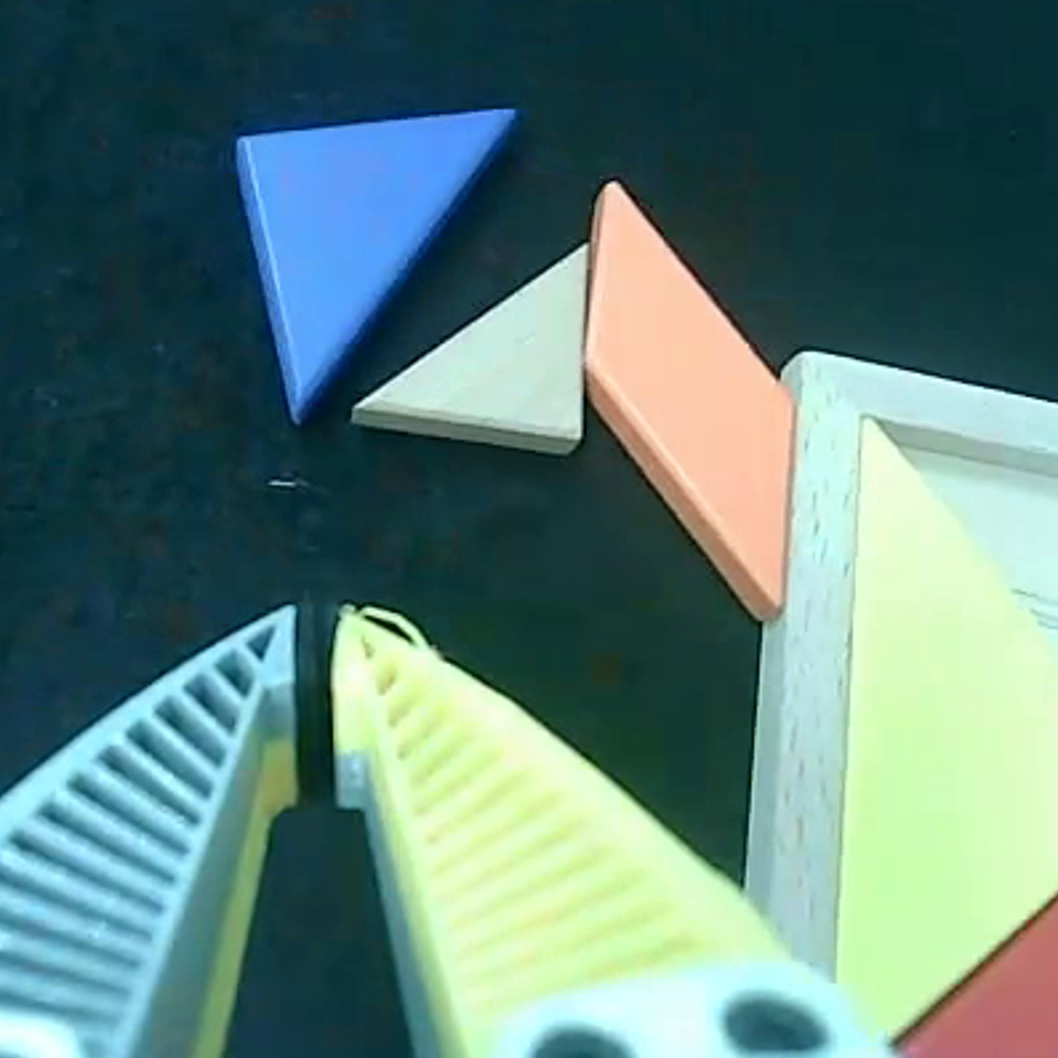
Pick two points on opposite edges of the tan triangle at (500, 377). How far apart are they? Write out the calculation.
Real size ≈ 2.3 cm
Opposite edges: (466, 329), (552, 451)
Apparent size = √((552 − 466)² + (451 − 329)²) = 149 px
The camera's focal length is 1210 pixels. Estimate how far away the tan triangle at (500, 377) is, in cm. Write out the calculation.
Distance = focal length × real size / apparent size = 1210 × 2.3 / 149 = 18.7 cm
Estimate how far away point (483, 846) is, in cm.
9.7
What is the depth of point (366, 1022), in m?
0.160
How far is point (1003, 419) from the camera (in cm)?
19.8
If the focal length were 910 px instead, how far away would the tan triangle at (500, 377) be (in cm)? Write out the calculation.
Distance = focal length × real size / apparent size = 910 × 2.3 / 149 = 14.0 cm
